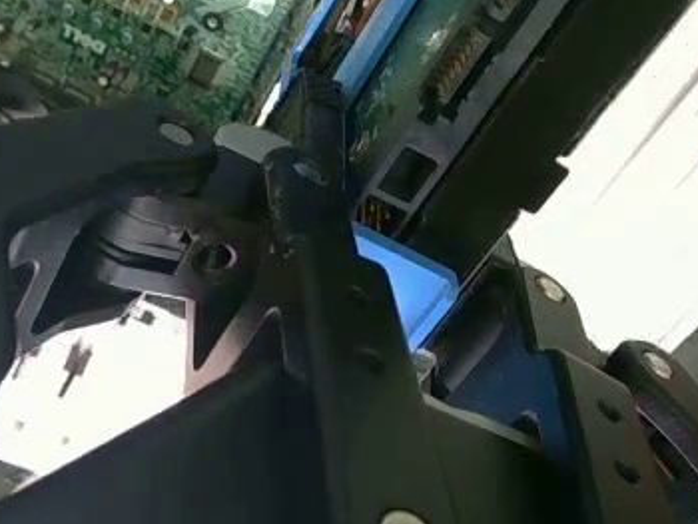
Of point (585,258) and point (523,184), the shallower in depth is point (523,184).
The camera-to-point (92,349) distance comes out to sixty-one centimetres.
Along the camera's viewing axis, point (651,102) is forty-nine centimetres out.
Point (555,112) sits twelve centimetres from the camera.
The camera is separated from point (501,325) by twelve centimetres.
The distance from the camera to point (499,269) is thirteen centimetres.
